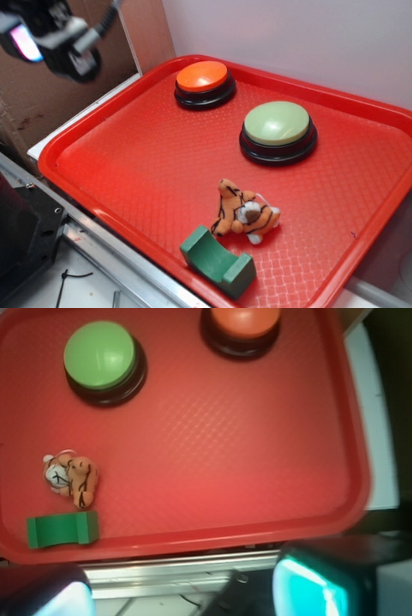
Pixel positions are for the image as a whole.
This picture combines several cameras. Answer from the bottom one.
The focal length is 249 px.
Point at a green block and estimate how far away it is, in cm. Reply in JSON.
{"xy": [62, 531], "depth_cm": 23.6}
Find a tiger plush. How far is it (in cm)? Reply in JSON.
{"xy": [72, 480], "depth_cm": 23.1}
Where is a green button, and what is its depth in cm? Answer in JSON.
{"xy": [102, 356], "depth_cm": 23.8}
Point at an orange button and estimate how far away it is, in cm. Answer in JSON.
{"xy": [245, 324], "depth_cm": 24.2}
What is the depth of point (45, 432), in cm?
27.0
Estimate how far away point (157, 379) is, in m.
0.271
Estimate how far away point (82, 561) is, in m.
0.249
